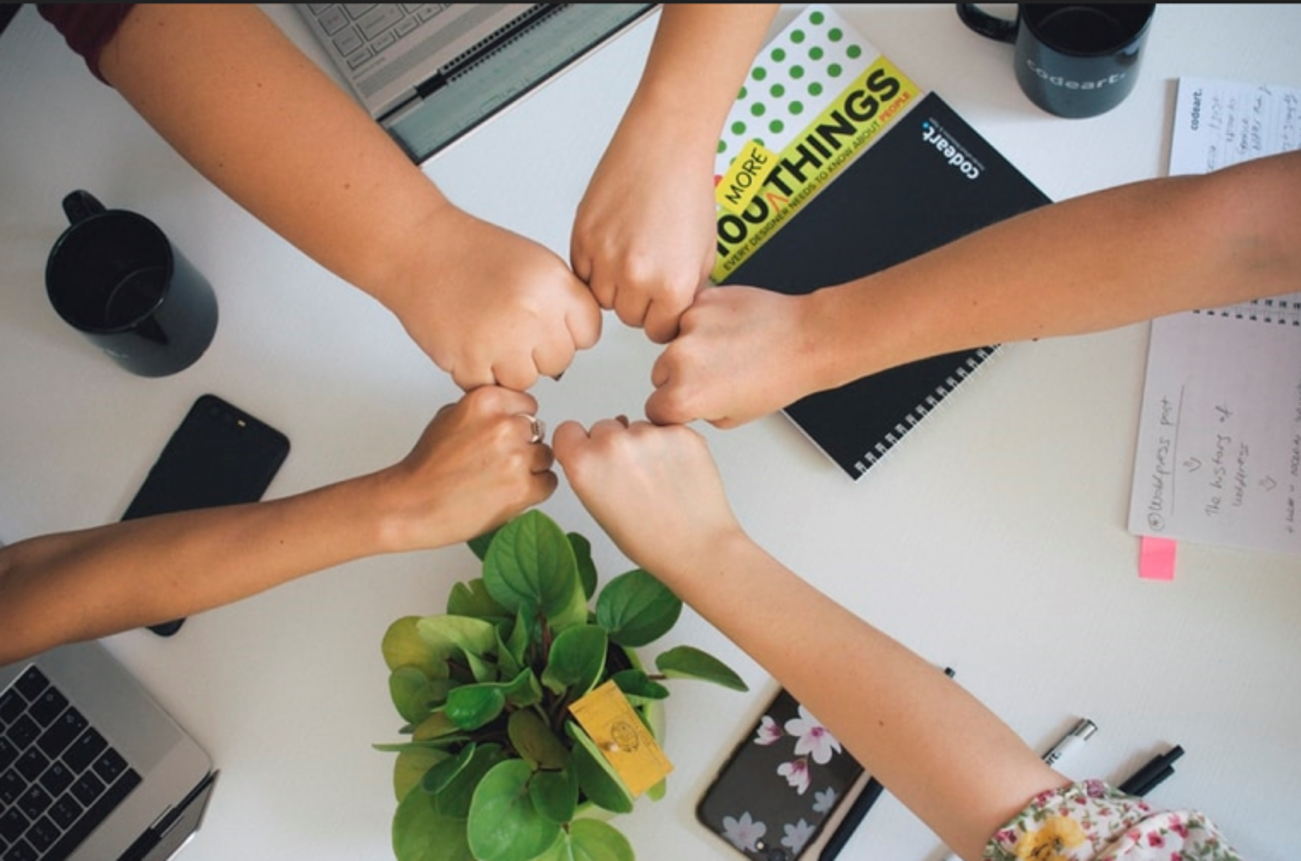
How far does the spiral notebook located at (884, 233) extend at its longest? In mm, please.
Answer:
225 millimetres
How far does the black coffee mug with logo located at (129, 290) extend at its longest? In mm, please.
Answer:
123 millimetres
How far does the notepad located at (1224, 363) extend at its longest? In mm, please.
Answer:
265 millimetres
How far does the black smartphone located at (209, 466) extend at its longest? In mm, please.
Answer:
142 millimetres
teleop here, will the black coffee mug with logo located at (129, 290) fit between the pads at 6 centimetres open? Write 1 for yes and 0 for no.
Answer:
0
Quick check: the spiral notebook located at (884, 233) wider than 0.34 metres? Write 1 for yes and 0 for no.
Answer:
0
